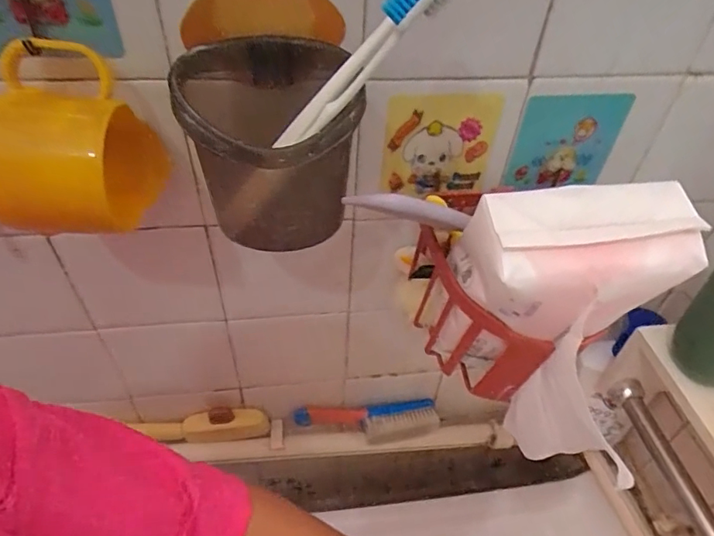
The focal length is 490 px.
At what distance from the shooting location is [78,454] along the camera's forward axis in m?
0.260

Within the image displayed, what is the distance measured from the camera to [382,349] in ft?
1.645

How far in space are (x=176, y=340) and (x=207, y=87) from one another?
0.244 meters

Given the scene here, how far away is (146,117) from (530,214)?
0.225 meters

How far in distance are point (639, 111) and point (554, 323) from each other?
0.181 m

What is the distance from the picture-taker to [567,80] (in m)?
0.317

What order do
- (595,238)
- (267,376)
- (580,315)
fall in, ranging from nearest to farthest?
(595,238) < (580,315) < (267,376)

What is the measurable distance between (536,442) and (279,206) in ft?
0.777

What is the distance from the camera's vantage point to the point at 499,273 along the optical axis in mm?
234

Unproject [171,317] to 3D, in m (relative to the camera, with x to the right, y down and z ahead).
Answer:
(-0.160, 0.043, 0.422)

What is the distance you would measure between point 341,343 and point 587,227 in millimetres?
294

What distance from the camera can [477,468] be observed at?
29.63 inches

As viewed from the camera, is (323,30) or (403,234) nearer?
(323,30)

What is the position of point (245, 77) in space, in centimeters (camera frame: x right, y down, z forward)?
(-6.5, -11.1, 28.4)

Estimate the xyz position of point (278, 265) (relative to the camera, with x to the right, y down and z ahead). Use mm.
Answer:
(-62, -2, 389)

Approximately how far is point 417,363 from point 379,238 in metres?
0.200

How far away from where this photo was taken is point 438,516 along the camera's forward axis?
0.604 meters

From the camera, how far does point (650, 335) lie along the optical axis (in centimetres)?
41.2

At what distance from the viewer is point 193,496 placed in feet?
1.021

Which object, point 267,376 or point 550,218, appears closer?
point 550,218

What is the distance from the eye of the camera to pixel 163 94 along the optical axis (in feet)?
0.926

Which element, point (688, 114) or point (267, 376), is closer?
point (688, 114)

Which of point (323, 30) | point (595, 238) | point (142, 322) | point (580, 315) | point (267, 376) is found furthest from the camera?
point (267, 376)
